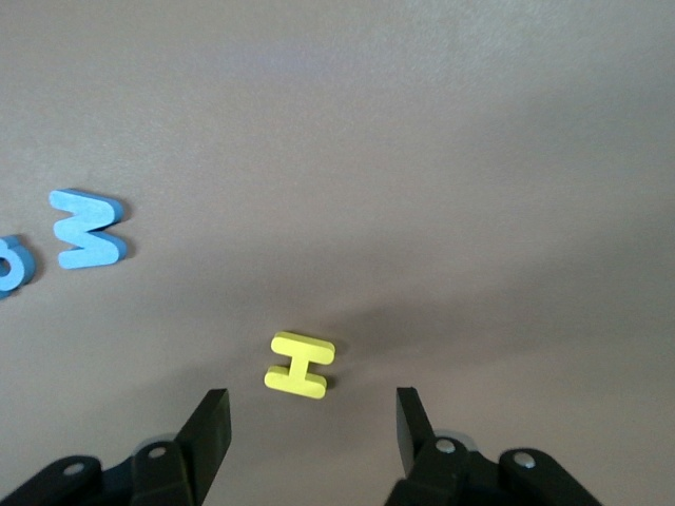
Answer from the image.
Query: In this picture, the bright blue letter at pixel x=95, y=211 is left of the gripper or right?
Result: left
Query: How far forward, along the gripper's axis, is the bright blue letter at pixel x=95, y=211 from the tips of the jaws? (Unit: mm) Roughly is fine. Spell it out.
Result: thirty-five millimetres
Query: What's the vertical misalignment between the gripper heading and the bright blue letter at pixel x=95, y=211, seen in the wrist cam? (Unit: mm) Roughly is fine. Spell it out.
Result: seventy-seven millimetres up
